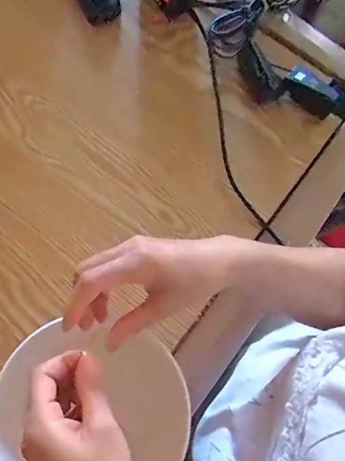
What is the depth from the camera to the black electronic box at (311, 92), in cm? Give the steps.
Opposite edges: (285, 75), (333, 109)
Real size parallel to the image plane ≈ 7.5 cm
Apparent size = √((333 - 285)² + (109 - 75)²) = 59 px
Focal length ≈ 400 px
Distance from the camera = focal length × real size / apparent size = 400 × 7.5 / 59 = 50.8 cm
